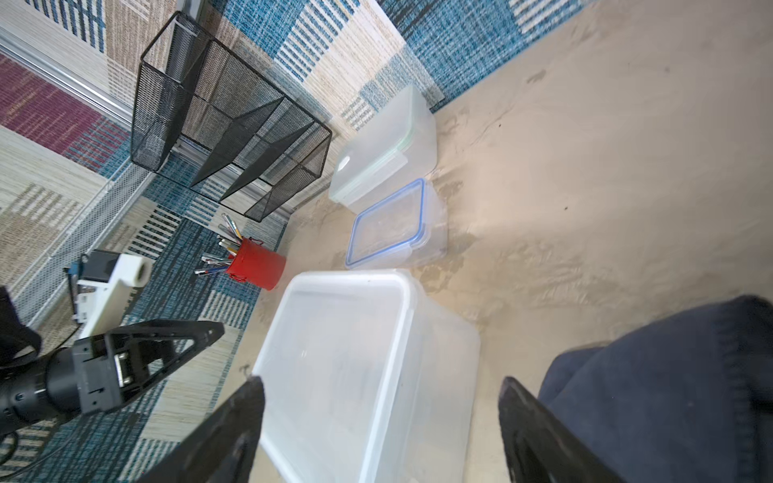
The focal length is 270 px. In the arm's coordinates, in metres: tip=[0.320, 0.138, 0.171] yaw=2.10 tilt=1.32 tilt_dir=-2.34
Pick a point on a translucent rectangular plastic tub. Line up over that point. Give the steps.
Translucent rectangular plastic tub: pixel (382, 398)
Spot straight below the gripper: (563, 447)
Error right in the picture ≈ -0.053 m
Error up in the picture ≈ 0.016 m
Picture right, in the arm's axes = (cos(yaw), sin(yaw)) = (cos(2.10), sin(2.10)) = (-0.505, 0.863)
Picture up, in the arm's axes = (-sin(yaw), cos(yaw)) = (-0.863, -0.505)
Move = error right × picture right + error up × picture up = -0.053 × (-0.505, 0.863) + 0.016 × (-0.863, -0.505) = (0.013, -0.054) m
New position = tip + move = (0.320, 0.138) + (0.013, -0.054) = (0.333, 0.084) m
Length of the move = √(0.013² + (-0.054)²) = 0.056 m
Lined up before moving (within 0.02 m)? 0.056 ≥ 0.02, so no
